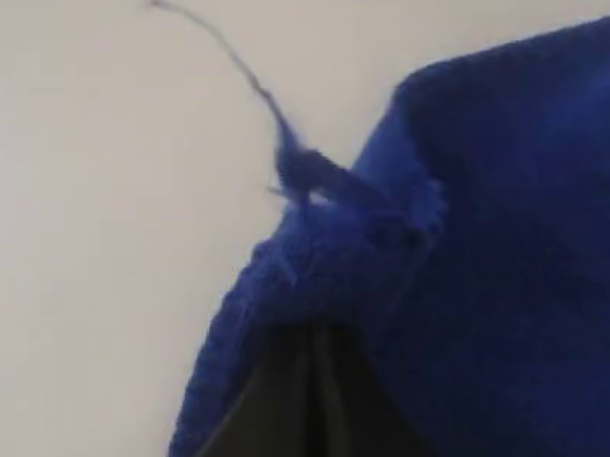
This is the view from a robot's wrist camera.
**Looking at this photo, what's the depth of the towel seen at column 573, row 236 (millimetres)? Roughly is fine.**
140 mm

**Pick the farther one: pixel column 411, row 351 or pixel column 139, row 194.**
Pixel column 139, row 194

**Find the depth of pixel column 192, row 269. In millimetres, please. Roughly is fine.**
155 mm

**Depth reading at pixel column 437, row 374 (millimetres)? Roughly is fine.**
139 mm

